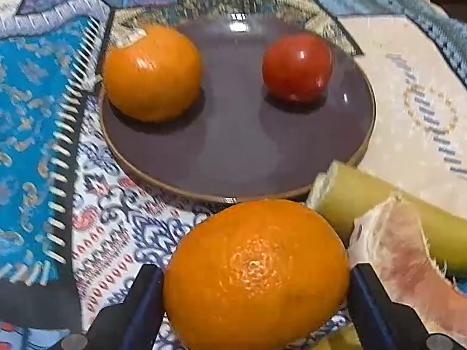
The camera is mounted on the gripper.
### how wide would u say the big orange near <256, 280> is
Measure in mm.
I'd estimate 58 mm.

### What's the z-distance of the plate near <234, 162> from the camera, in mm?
It's roughly 232 mm from the lens.

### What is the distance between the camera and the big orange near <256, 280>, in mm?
I'd estimate 96 mm.

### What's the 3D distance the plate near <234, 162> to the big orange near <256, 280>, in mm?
I get 141 mm.

